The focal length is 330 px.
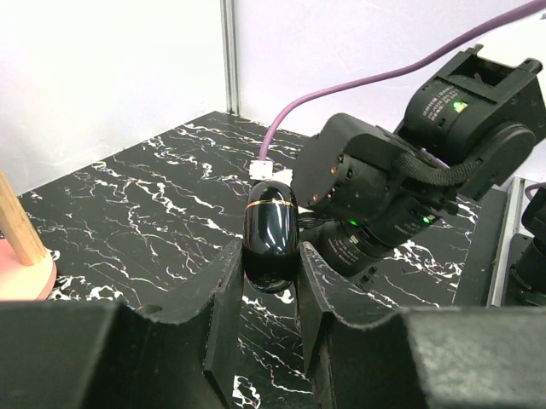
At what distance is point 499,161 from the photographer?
21.1 centimetres

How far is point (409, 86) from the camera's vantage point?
68.3 cm

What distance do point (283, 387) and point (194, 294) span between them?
0.975 feet

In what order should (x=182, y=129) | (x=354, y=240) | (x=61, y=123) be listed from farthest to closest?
(x=182, y=129) → (x=61, y=123) → (x=354, y=240)

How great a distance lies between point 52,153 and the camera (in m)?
0.63

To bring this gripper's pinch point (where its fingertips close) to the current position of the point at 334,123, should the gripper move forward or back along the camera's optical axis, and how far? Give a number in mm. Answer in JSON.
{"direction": "forward", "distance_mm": 72}

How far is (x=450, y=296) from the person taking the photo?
1.407ft

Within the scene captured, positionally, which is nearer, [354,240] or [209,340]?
[209,340]

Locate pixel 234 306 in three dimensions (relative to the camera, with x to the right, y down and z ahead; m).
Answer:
(-0.013, 0.031, 0.106)

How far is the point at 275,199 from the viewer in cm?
12.8

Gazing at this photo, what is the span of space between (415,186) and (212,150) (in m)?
0.57

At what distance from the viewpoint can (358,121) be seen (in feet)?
0.73

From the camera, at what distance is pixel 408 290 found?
1.432ft

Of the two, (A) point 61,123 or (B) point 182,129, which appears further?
(B) point 182,129

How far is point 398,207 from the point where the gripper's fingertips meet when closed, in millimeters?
139

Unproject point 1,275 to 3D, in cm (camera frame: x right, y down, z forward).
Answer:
(-33.8, 8.4, 40.7)

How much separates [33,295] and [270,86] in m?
0.71

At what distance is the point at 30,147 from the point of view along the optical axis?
59.2 cm

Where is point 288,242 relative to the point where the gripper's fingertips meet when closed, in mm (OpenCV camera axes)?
(7, -6, -24)

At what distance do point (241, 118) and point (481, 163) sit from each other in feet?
2.47

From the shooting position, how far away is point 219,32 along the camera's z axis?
0.86m

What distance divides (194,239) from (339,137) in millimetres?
354

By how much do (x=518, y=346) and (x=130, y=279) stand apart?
475 millimetres

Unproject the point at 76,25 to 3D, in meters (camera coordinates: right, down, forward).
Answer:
(-0.351, -0.323, 0.584)

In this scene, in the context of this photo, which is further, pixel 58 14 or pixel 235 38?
pixel 235 38

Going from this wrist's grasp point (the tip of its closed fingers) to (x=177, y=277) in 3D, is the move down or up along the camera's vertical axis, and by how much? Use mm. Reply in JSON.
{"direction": "down", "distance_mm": 75}

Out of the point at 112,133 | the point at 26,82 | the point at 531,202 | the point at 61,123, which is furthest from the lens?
the point at 112,133
